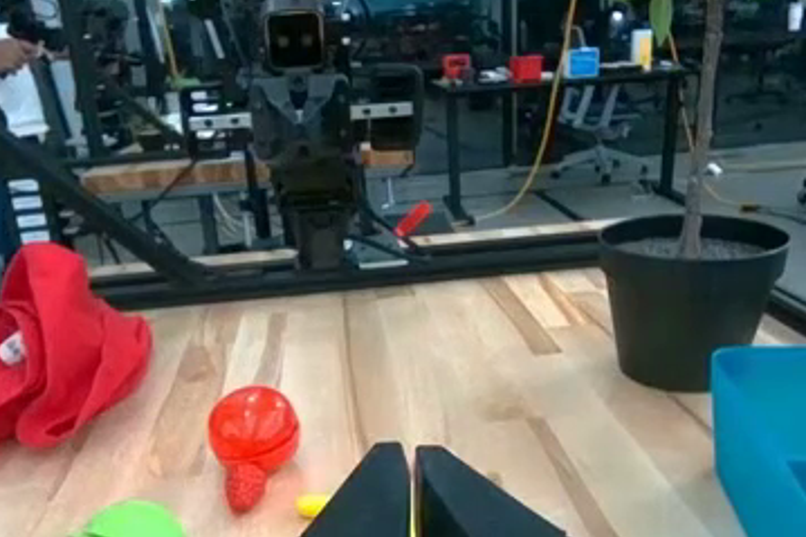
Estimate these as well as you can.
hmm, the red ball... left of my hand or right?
left
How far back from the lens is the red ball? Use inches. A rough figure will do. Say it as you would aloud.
seventeen inches
